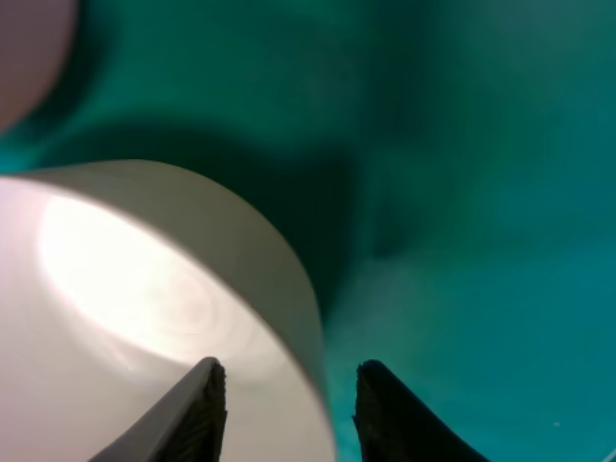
1. How far away from the fingertips is the cup at pixel (85, 275)? Reply in plain English.
Distance from the fingertips to the cup at pixel (85, 275): 83 millimetres.
